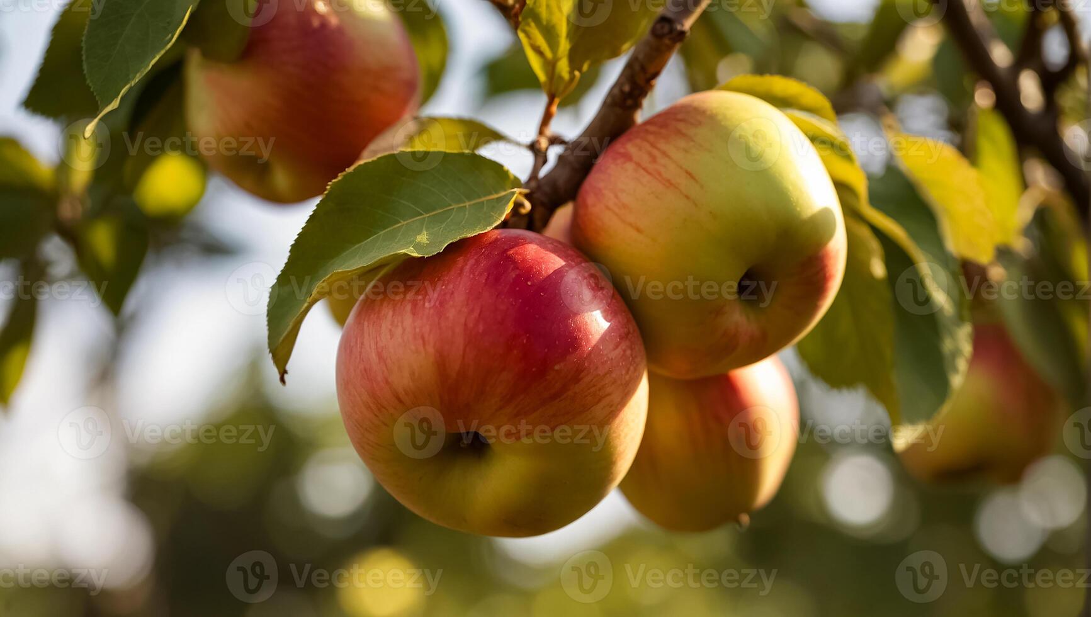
A straight line from the green leaf located at [922, 301] to the sunlit leaf located at [384, 226] would be 15 centimetres long.
Looking at the sunlit leaf located at [384, 226] and the yellow-green leaf located at [859, 325], the camera sits closer to the sunlit leaf.
The green leaf located at [922, 301] has a depth from the camera of 30 centimetres.
